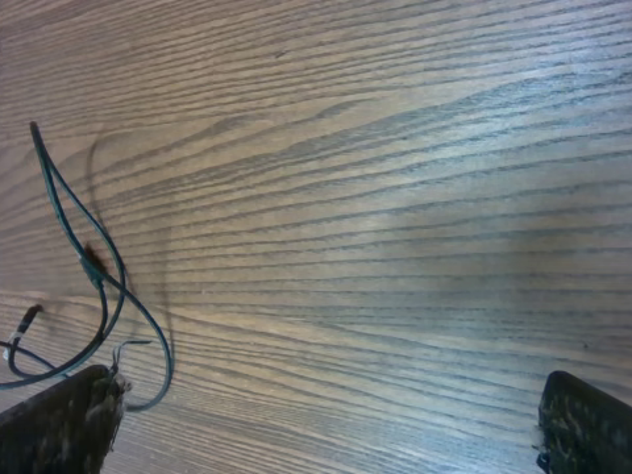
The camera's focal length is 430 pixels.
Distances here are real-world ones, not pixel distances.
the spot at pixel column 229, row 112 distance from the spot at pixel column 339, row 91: 7.0 cm
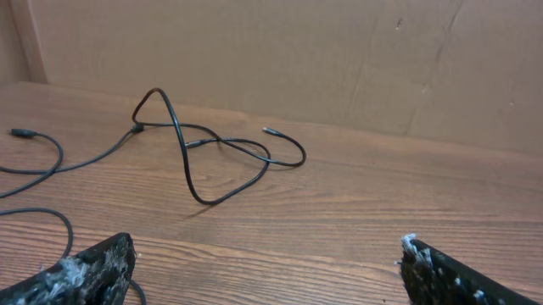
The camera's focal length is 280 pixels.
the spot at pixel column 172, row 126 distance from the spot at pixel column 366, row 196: 36.4 cm
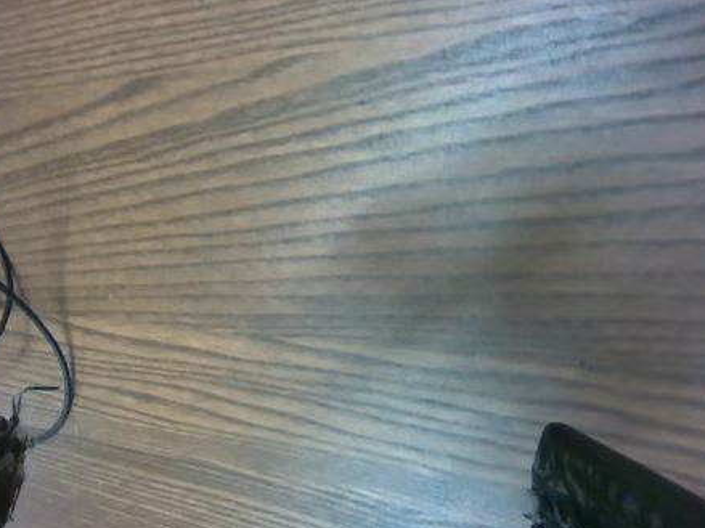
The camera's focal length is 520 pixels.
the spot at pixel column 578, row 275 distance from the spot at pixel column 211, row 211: 15.1 cm
